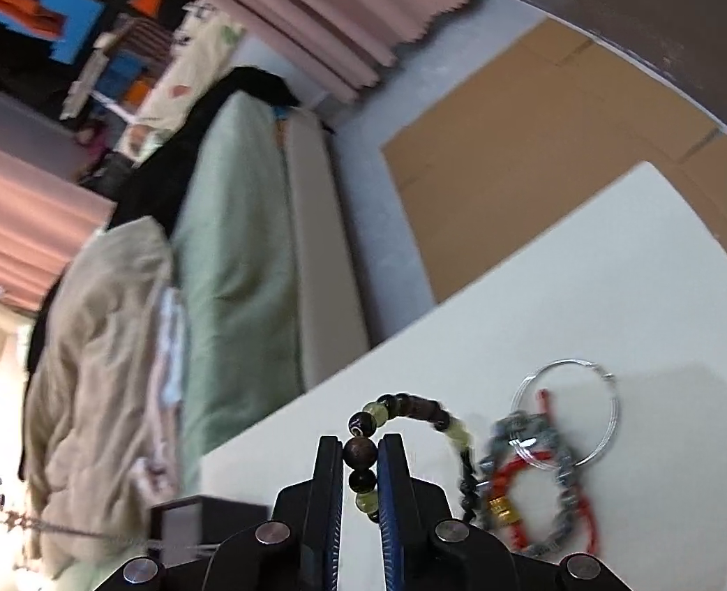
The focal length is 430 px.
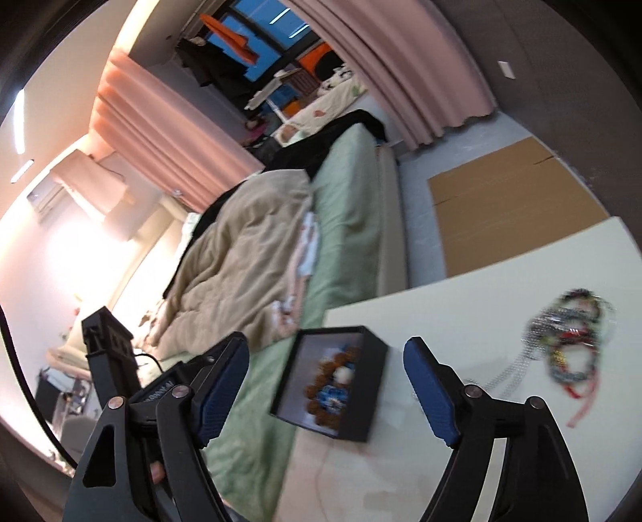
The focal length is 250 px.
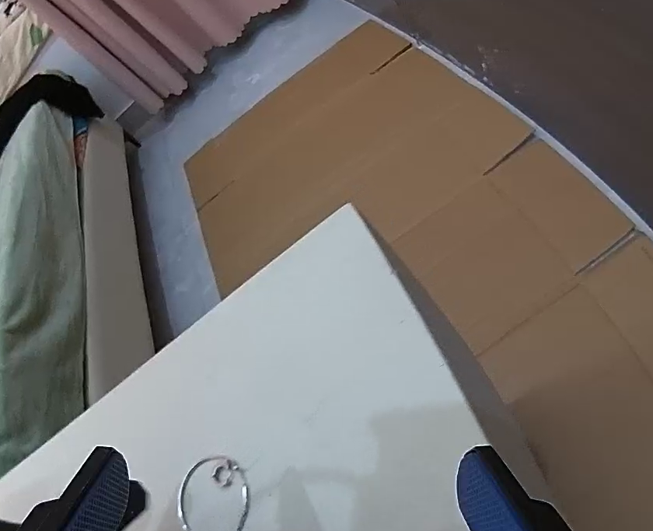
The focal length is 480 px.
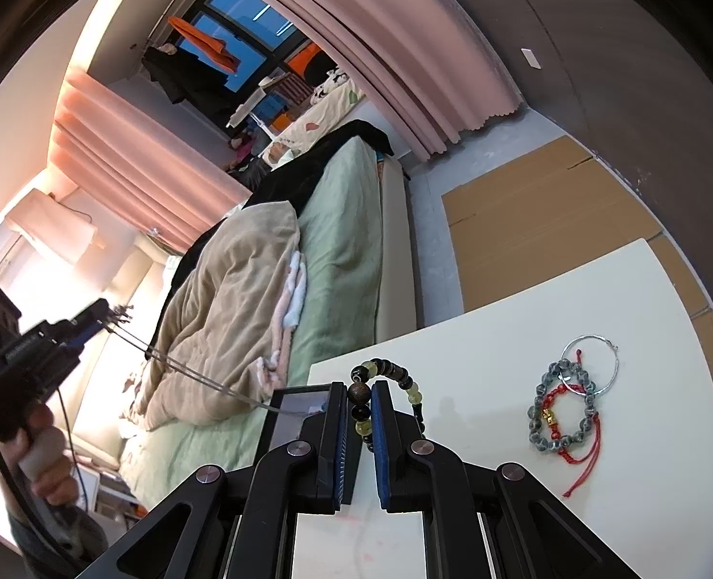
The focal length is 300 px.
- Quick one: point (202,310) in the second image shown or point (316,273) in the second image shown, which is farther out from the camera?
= point (202,310) in the second image shown
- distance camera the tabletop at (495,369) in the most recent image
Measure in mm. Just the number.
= 230
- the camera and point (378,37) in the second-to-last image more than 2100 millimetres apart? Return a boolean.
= false
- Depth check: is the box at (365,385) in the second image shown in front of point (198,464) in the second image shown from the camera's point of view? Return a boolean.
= false
